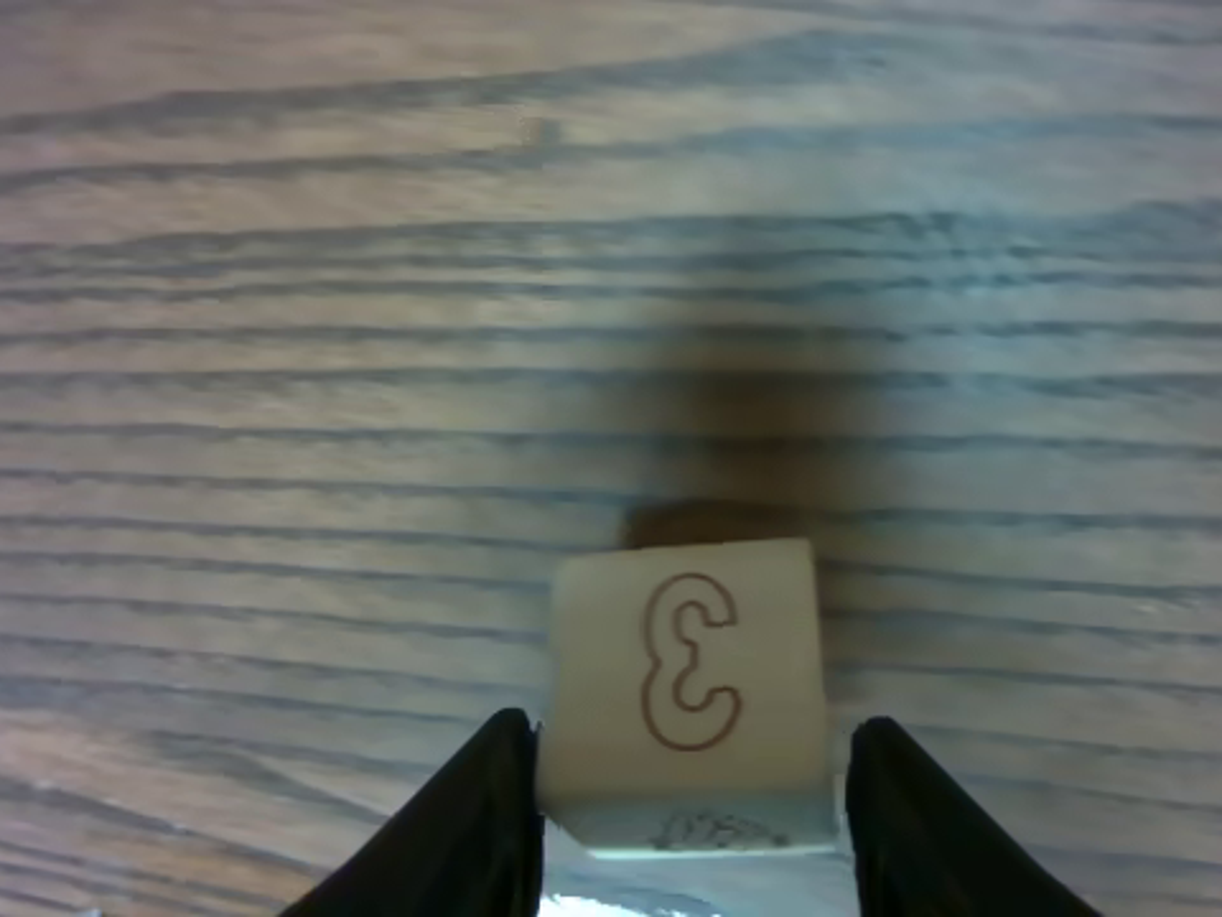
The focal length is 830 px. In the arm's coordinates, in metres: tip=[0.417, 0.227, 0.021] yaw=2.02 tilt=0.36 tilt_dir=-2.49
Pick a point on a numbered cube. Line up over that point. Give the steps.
Numbered cube: pixel (683, 668)
Going straight down, the gripper lands at: (713, 758)
Gap right in the picture ≈ -0.002 m
Gap up in the picture ≈ 0.014 m
Picture right, in the arm's axes = (cos(yaw), sin(yaw)) = (cos(2.02), sin(2.02)) = (-0.434, 0.901)
Picture up, in the arm's axes = (-sin(yaw), cos(yaw)) = (-0.901, -0.434)
Move = gap right × picture right + gap up × picture up = -0.002 × (-0.434, 0.901) + 0.014 × (-0.901, -0.434) = (-0.012, -0.008) m
Target = tip + move = (0.417, 0.227) + (-0.012, -0.008) = (0.405, 0.219) m
Length of the move = √((-0.012)² + (-0.008)²) = 0.014 m
Already lined up (within 0.02 m)? 0.014 < 0.02, so yes
